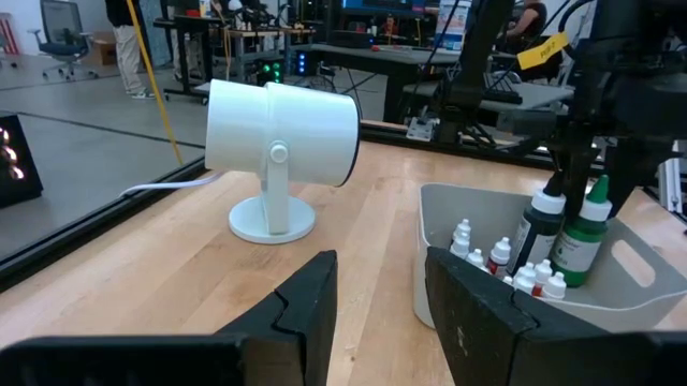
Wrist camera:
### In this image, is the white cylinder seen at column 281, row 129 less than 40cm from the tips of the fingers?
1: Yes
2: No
1: Yes

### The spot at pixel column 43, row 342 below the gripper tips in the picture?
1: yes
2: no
1: yes

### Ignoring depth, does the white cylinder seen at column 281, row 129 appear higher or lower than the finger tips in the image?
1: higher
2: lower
1: higher

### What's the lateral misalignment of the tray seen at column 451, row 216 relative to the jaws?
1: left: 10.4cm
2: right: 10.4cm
2: right: 10.4cm

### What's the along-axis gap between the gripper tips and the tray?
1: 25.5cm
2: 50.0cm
1: 25.5cm

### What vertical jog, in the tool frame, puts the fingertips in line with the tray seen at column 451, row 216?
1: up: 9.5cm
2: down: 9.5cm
2: down: 9.5cm

